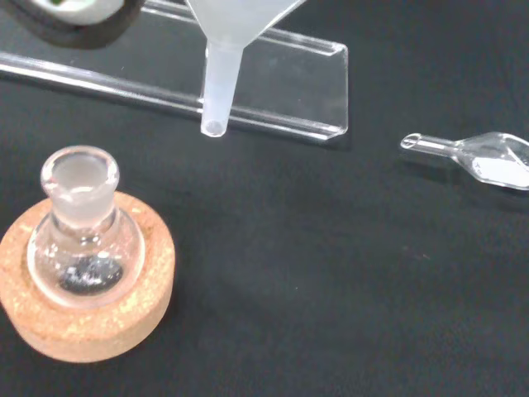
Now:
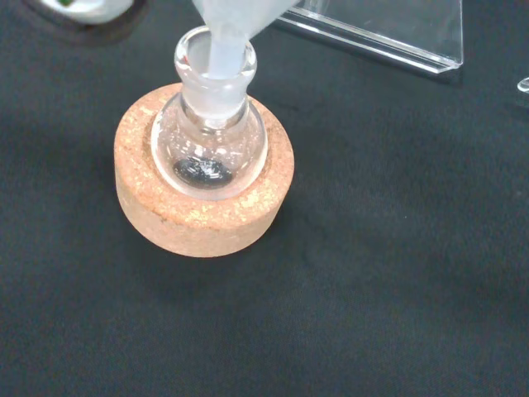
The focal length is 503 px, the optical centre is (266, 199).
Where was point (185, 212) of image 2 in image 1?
[63, 327]
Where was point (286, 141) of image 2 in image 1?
[167, 237]
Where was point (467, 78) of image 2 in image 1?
[355, 142]
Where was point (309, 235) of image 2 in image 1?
[202, 321]
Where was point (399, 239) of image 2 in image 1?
[291, 311]
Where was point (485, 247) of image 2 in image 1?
[374, 307]
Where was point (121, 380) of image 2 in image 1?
out of view
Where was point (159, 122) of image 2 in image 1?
[34, 241]
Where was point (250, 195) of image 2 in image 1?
[129, 299]
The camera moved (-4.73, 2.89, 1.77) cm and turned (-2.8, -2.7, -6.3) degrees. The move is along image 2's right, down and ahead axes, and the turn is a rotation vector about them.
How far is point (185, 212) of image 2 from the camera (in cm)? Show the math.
In image 1: (63, 327)
Lens distortion: small
Corrected for the turn = (63, 327) rotated by (2.8, 2.7, 6.3) degrees = (81, 278)
Disparity in x = 81 - 185 = -104 px
Pixels from centre = 81 - 266 = -185 px
Depth = (focal length × move right - pixels from centre × move ahead) / disparity = (503 × (-4.73) - (-185) × 1.77) / (-104) = (-2379.19 - (-327.45)) / (-104) = -2051.74 / (-104) = 19.7 cm
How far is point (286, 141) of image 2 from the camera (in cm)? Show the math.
In image 1: (167, 237)
Lens distortion: small
Corrected for the turn = (167, 237) rotated by (2.8, 2.7, 6.3) degrees = (189, 203)
Disparity in x = 189 - 286 = -97 px
Pixels from centre = 189 - 266 = -77 px
Depth = (focal length × move right - pixels from centre × move ahead) / disparity = (503 × (-4.73) - (-77) × 1.77) / (-97) = (-2379.19 - (-136.29)) / (-97) = -2242.9 / (-97) = 23.1 cm
